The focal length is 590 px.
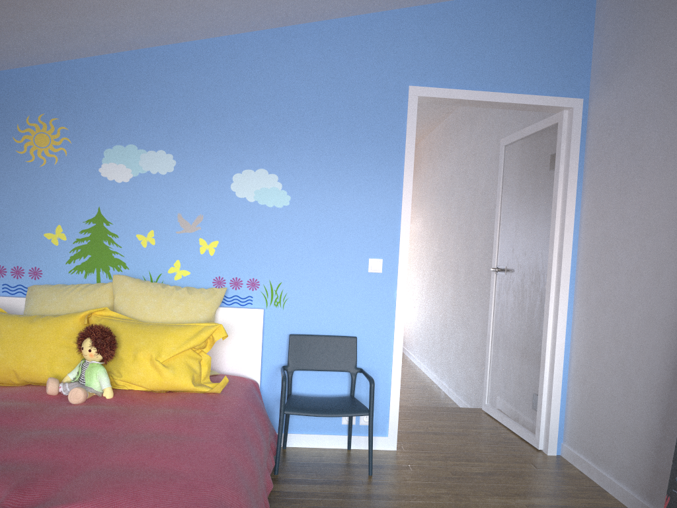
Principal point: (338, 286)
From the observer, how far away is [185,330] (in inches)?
109

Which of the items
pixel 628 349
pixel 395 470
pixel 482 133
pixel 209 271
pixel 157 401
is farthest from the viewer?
pixel 482 133

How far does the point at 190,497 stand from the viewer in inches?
64.8

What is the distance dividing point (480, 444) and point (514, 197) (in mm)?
1728

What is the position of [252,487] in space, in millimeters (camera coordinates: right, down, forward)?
(-317, 740, 2151)

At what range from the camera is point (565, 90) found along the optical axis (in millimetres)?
3429

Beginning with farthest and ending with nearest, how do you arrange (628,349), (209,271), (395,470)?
(209,271) → (395,470) → (628,349)

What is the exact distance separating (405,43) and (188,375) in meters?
2.20

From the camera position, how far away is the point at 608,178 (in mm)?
3173

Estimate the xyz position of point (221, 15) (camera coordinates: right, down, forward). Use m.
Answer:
(-0.60, -1.39, 3.01)

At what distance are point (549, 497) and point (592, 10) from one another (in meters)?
2.74

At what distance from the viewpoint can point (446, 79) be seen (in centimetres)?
338

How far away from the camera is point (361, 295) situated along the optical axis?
342cm

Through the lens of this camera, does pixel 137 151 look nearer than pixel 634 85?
No

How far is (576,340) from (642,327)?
0.66 metres

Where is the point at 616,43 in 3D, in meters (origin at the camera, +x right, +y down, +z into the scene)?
(1.50, -1.31, 3.16)

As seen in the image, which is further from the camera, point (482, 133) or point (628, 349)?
point (482, 133)

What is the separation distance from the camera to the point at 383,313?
343 centimetres

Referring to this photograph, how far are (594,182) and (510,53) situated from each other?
34.9 inches

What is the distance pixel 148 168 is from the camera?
330 cm

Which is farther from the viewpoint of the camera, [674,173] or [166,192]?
[166,192]

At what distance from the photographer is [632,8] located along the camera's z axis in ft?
9.92

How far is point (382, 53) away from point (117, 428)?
2450mm
